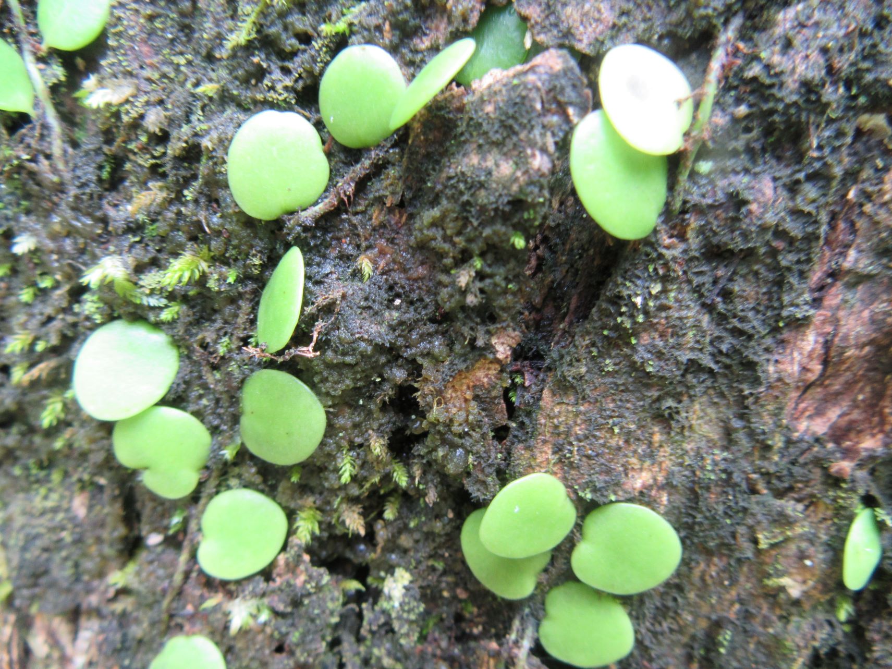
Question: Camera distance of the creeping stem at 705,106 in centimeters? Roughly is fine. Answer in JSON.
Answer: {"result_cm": 5}

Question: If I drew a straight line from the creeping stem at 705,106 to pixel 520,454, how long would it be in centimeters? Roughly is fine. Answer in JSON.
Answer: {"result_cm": 4}

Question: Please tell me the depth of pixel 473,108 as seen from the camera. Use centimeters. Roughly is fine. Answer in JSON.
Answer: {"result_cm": 5}

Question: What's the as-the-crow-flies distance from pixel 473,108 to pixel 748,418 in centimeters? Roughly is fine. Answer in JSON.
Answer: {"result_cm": 4}

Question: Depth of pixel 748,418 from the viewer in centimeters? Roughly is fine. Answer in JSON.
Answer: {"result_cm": 6}

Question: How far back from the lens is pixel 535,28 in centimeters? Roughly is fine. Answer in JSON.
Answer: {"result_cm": 6}

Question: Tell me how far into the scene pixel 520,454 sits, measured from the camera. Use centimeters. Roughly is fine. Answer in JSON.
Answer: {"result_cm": 6}

